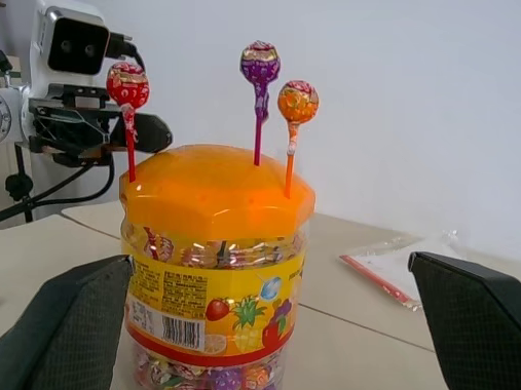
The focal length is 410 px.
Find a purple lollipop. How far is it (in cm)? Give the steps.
Position in the image: (227, 380)
Edges: (213, 382), (240, 382)
Span in the image = 240 − 213 = 27 px
Actual span ≈ 1.8 cm
Depth = focal length × actual span / span in the image = 410 × 1.8 / 27 = 27.3 cm
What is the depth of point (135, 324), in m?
0.261
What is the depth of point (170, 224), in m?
0.221
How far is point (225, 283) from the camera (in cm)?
22.8
